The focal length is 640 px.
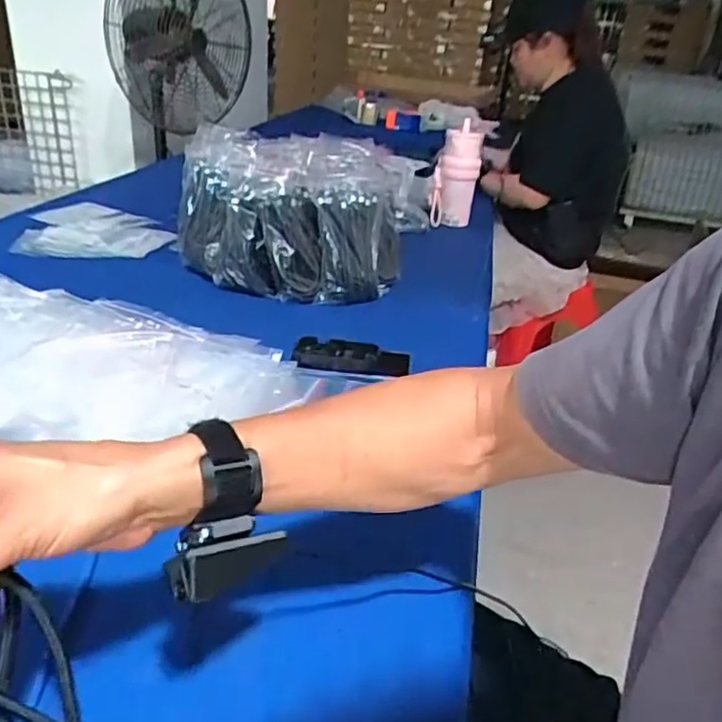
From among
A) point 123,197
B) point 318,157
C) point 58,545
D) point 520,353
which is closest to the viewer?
point 58,545

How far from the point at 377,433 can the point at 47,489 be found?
0.622 feet

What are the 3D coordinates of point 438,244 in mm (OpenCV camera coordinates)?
(206, -309, 1693)

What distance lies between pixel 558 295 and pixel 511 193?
393mm

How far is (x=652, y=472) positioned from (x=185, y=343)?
61.8cm

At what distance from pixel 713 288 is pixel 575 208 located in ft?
6.289

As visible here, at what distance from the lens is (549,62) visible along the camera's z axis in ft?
7.540

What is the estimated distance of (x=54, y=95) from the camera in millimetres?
2353

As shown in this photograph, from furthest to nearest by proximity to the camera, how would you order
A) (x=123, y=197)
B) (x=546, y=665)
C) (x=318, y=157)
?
(x=123, y=197) → (x=318, y=157) → (x=546, y=665)

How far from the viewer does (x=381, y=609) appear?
1.743 feet

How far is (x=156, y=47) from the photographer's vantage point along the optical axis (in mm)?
2126

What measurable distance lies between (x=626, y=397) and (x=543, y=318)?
6.256ft

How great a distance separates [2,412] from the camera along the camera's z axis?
2.158ft

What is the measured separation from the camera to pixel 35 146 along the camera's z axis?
248.4 centimetres

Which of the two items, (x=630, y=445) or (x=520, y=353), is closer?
(x=630, y=445)

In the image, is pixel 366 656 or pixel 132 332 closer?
pixel 366 656

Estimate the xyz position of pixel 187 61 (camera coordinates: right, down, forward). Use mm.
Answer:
(-595, -1026, 2198)

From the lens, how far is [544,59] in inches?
89.22

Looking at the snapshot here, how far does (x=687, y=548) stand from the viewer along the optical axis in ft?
1.037

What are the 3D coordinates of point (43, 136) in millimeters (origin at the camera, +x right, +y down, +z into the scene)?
(-1211, -857, 2447)

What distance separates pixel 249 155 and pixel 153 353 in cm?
51.7

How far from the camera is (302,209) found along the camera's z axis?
104.2 cm

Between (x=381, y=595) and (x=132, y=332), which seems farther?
(x=132, y=332)
